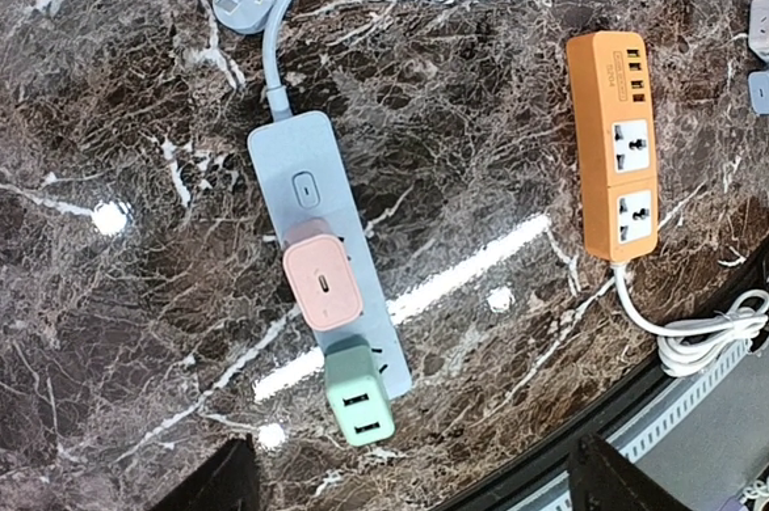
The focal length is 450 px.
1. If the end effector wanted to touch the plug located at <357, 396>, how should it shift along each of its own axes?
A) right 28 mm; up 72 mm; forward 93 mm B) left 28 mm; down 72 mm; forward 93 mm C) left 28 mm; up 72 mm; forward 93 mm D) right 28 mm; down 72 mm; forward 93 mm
B)
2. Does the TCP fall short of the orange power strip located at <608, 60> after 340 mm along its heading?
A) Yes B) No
B)
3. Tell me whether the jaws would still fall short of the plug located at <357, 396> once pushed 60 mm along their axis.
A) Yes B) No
A)
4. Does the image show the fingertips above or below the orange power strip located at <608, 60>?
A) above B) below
B)
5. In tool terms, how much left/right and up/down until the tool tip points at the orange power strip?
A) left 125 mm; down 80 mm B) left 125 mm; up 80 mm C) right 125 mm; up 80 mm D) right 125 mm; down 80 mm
C)
